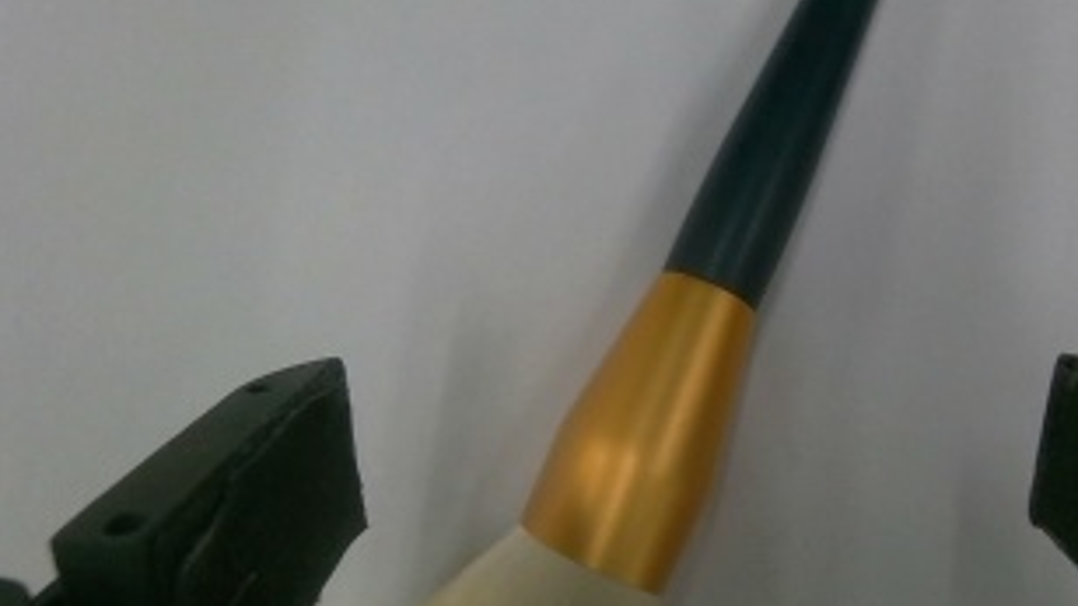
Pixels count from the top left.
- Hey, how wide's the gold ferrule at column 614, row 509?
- 2.3cm
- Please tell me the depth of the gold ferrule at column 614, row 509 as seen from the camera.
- 10.7cm
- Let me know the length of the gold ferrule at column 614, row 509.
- 4.5cm
